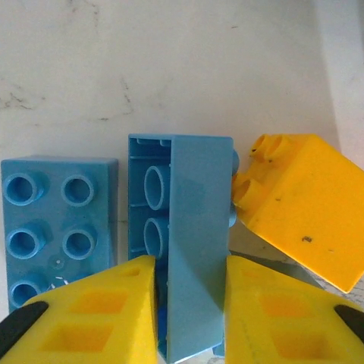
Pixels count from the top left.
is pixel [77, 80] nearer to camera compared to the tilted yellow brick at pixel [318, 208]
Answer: no
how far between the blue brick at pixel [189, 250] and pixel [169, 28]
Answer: 7.5 centimetres
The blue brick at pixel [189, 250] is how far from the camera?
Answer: 8.2 centimetres
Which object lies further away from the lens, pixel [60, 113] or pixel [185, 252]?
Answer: pixel [60, 113]
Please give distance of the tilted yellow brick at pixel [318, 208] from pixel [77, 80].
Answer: 8.8 centimetres
